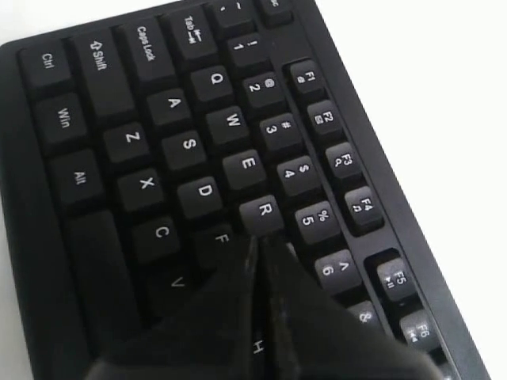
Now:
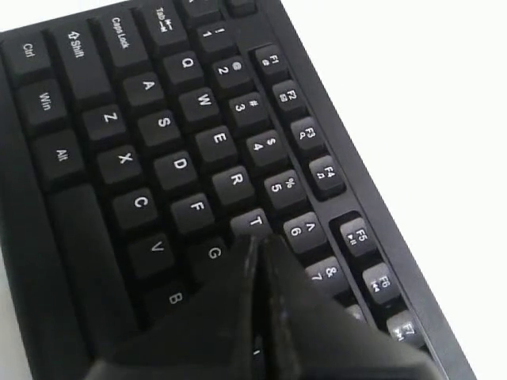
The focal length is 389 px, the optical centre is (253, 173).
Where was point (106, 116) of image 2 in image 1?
[128, 136]
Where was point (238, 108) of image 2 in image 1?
[269, 131]
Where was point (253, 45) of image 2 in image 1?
[288, 59]
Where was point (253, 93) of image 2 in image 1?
[285, 114]
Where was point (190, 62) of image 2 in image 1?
[219, 77]
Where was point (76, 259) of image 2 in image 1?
[92, 292]
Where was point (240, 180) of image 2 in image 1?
[269, 210]
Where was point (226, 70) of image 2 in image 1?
[257, 87]
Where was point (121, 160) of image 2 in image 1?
[143, 185]
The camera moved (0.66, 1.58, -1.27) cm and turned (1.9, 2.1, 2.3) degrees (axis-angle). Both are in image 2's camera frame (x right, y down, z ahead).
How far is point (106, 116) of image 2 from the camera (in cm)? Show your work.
In image 1: (128, 136)
Lens distortion: small
Without the rotation = (128, 136) rotated by (-1.9, -2.1, -2.3) degrees = (111, 154)
Parallax in y = 154 - 116 = 38 px
Pixels from centre = 154 - 173 = -19 px
Depth = (focal length * move down - pixels from centre * move ahead) / parallax = (389 * 1.58 - (-19) * (-1.27)) / 38 = (614.62 - 24.13) / 38 = 590.49 / 38 = 15.5 cm
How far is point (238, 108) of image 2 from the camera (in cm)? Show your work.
In image 1: (269, 131)
Lens distortion: small
Without the rotation = (269, 131) rotated by (-1.9, -2.1, -2.3) degrees = (253, 144)
Parallax in y = 144 - 108 = 36 px
Pixels from centre = 144 - 173 = -29 px
Depth = (focal length * move down - pixels from centre * move ahead) / parallax = (389 * 1.58 - (-29) * (-1.27)) / 36 = (614.62 - 36.83) / 36 = 577.79 / 36 = 16.0 cm
